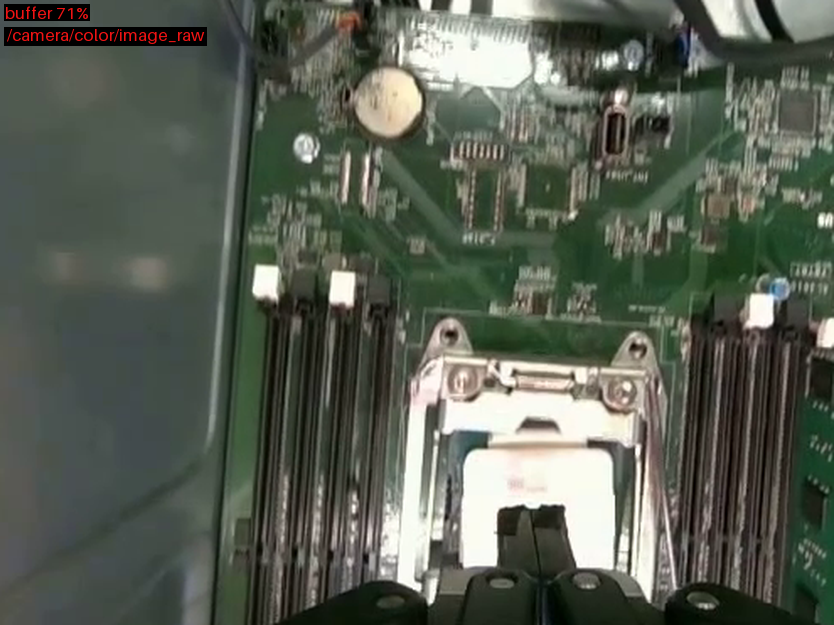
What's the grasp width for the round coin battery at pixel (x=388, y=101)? Looks like 2.0 centimeters.
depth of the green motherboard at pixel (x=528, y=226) Its depth is about 19.8 centimeters.
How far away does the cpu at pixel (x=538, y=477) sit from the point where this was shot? It's 18.8 centimeters away.
